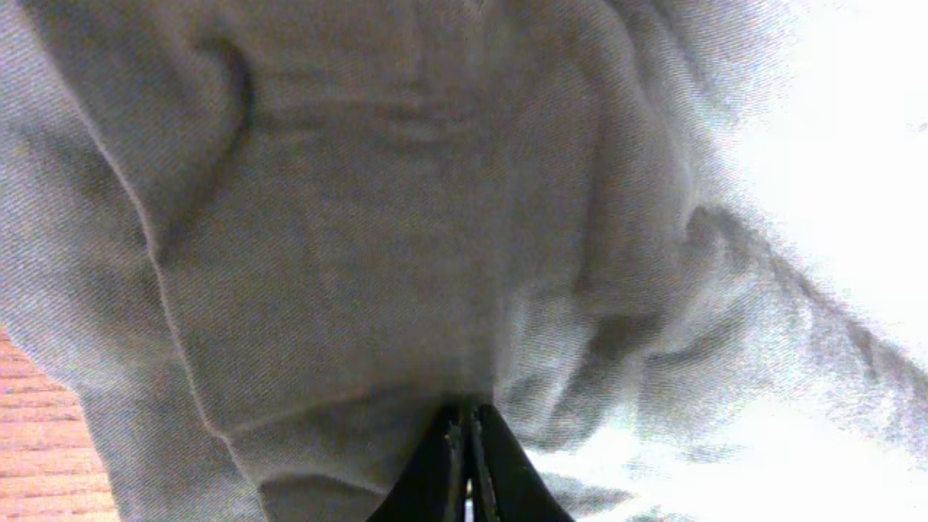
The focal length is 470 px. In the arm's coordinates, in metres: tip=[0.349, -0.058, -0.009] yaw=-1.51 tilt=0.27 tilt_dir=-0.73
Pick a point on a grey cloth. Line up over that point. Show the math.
Grey cloth: at (371, 208)
Going straight down, the gripper lands at: (462, 428)
Gap right in the picture ≈ -0.016 m
Gap up in the picture ≈ 0.045 m
Picture right, in the arm's axes = (cos(yaw), sin(yaw)) = (cos(-1.51), sin(-1.51)) = (0.061, -0.998)
Picture up, in the arm's axes = (-sin(yaw), cos(yaw)) = (0.998, 0.061)
Move = gap right × picture right + gap up × picture up = -0.016 × (0.061, -0.998) + 0.045 × (0.998, 0.061) = (0.044, 0.019) m
Target = tip + move = (0.349, -0.058) + (0.044, 0.019) = (0.393, -0.039) m
Distance to move = √(0.044² + 0.019²) = 0.048 m
Already lined up (within 0.02 m)? 0.048 ≥ 0.02, so no
